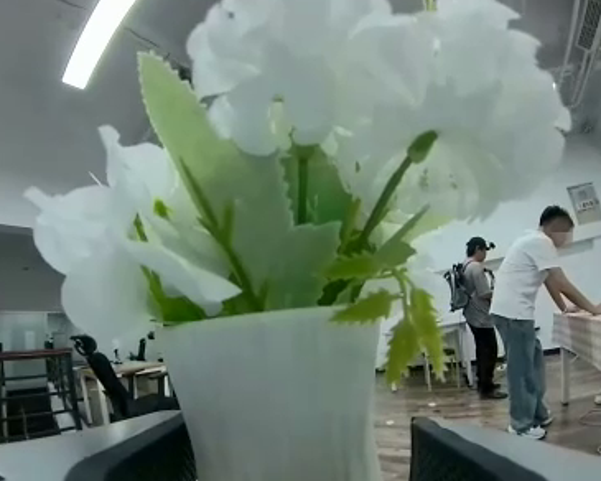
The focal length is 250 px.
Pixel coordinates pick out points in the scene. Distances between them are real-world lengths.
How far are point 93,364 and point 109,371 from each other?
0.19 metres

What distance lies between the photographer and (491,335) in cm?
215.2

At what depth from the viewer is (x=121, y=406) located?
4.824 feet

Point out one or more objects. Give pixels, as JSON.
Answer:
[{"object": "blossoms", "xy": [330, 98]}]

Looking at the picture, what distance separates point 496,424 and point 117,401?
119.98 inches

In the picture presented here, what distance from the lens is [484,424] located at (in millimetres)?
1309

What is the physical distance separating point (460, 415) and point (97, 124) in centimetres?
509.0

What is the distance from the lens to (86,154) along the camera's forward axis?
2.56m

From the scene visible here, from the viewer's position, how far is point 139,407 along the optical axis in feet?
4.99

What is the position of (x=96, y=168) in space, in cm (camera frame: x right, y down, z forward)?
(-251.7, -101.4, 264.4)

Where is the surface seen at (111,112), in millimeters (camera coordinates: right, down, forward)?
(-2287, -1691, 2593)

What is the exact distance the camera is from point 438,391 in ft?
7.64

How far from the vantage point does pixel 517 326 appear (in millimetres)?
1173

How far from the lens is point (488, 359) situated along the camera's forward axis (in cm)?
208.1
